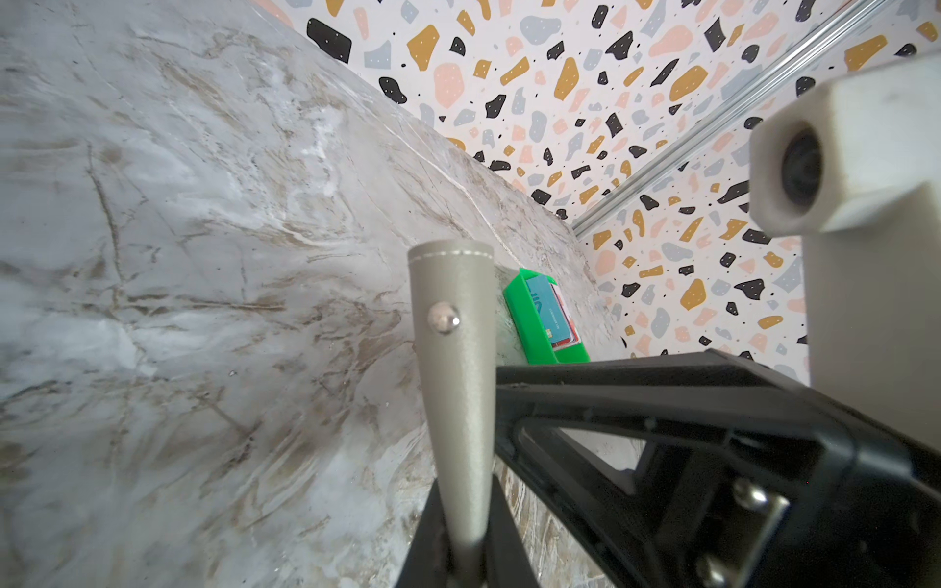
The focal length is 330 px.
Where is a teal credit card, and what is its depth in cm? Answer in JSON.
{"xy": [557, 327], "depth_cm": 42.2}
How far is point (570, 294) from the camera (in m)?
0.625
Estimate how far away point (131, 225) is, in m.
0.195
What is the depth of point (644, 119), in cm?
66.9
